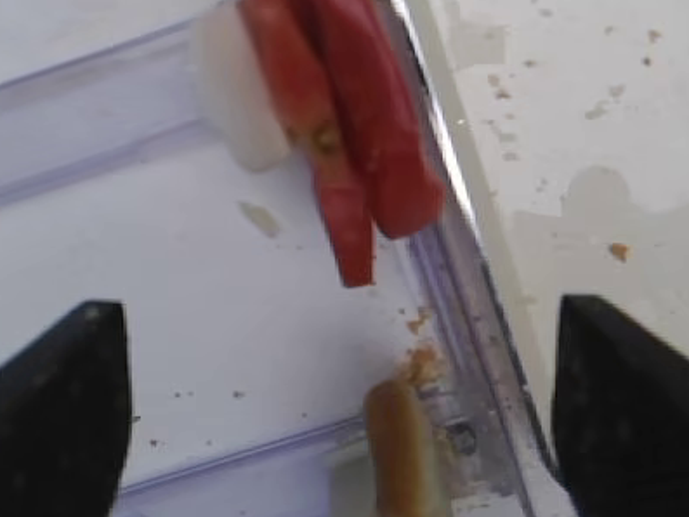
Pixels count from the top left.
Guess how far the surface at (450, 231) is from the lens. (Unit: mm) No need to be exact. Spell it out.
two hundred sixty millimetres

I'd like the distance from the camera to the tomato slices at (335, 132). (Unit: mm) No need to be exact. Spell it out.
one hundred ninety-six millimetres

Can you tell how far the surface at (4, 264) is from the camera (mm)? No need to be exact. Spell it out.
two hundred sixty-five millimetres

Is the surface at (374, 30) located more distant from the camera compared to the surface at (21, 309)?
no

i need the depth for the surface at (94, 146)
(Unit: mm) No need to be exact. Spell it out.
two hundred fifty millimetres

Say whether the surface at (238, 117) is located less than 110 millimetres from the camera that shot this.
no

